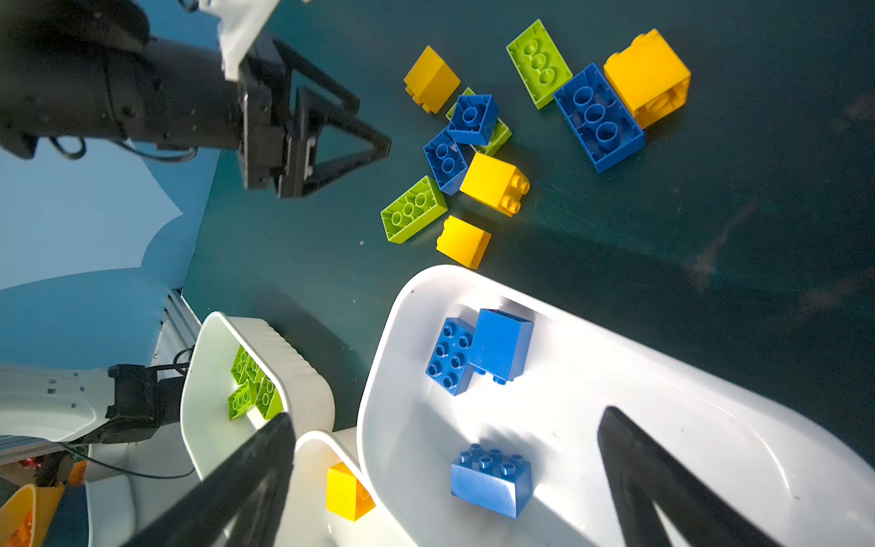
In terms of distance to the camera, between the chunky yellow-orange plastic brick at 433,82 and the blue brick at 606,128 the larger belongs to the chunky yellow-orange plastic brick.
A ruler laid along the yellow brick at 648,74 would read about 4.8 centimetres.
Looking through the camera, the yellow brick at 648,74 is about 18.6 centimetres away.
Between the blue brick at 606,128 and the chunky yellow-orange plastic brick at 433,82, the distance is 16.8 centimetres.
